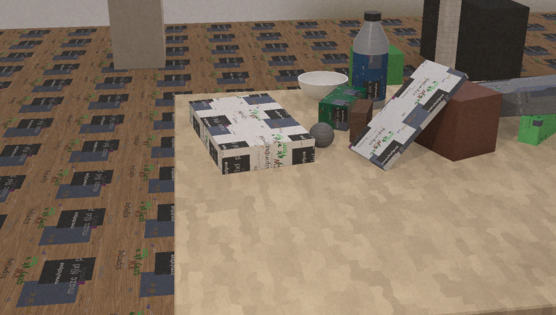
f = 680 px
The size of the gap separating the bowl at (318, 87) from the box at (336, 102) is 2 cm.
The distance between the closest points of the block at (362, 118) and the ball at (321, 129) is 3 cm.
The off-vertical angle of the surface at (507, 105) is 0°.
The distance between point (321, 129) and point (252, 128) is 10 cm.
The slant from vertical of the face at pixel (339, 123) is 0°.
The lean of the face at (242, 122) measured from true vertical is 90°.
